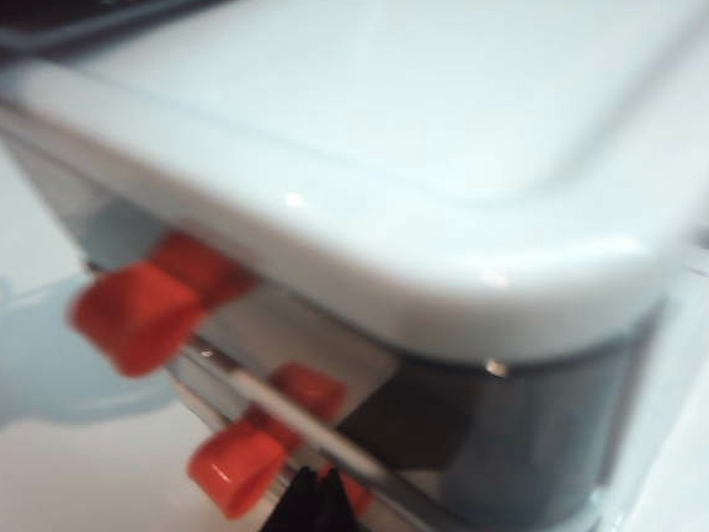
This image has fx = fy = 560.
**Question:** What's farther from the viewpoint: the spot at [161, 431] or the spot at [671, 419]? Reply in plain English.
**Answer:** The spot at [161, 431] is further away.

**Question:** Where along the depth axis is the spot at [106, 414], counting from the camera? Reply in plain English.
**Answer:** It's 9.5 inches away.

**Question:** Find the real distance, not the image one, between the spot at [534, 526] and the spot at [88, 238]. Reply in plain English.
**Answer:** Around 3.8 inches, point to point.

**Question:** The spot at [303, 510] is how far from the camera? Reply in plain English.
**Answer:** Approximately 3.3 inches.

